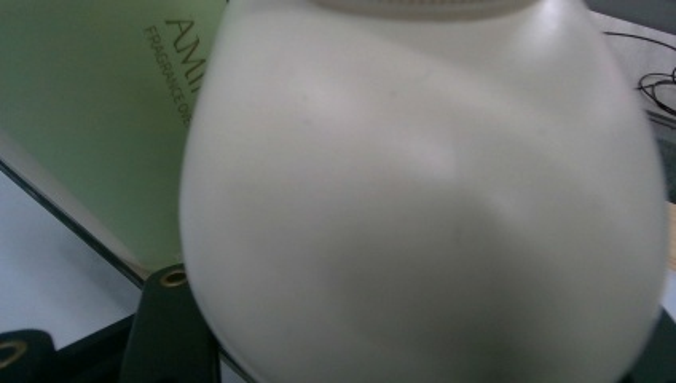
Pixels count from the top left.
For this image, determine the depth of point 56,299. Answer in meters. Somewhere near 0.210 m.
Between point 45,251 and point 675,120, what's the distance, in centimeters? Roughly 196.1 cm.
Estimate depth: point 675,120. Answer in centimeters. I'd say 138.2 cm.
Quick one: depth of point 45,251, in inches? Its depth is about 8.9 in.
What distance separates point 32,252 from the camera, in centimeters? Its depth is about 22.6 cm.
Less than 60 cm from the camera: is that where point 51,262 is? yes
